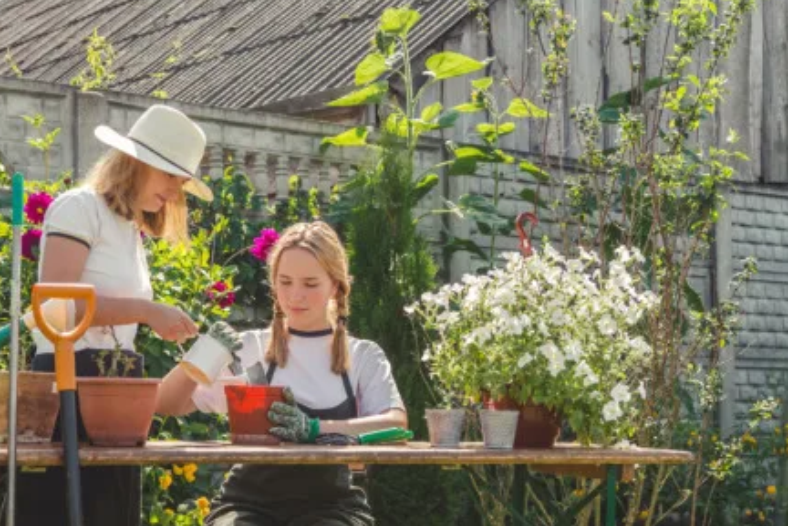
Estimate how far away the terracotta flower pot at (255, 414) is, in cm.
343.9
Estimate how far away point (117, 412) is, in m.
3.111
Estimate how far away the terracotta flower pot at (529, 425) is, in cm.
380.3
